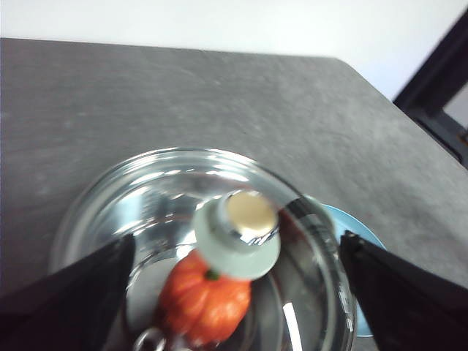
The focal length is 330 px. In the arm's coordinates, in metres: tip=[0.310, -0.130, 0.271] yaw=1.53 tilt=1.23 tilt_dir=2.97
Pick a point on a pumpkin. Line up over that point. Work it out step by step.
Pumpkin: pixel (205, 303)
Going straight down, the gripper lands: below the picture
Error right in the picture: about 0.022 m
Error up in the picture: about 0.052 m
Picture right, in the arm's axes = (cos(yaw), sin(yaw)) = (cos(1.53), sin(1.53)) = (0.041, 0.999)
Picture up, in the arm's axes = (-sin(yaw), cos(yaw)) = (-0.999, 0.041)
Move = error right * picture right + error up * picture up = 0.022 * (0.041, 0.999) + 0.052 * (-0.999, 0.041) = (-0.051, 0.024) m
Target = tip + move = (0.310, -0.130) + (-0.051, 0.024) = (0.259, -0.106) m
Distance to move = sqrt((-0.051)^2 + 0.024^2) = 0.056 m
Lined up to begin with (within 0.02 m)? 0.056 >= 0.02, so no
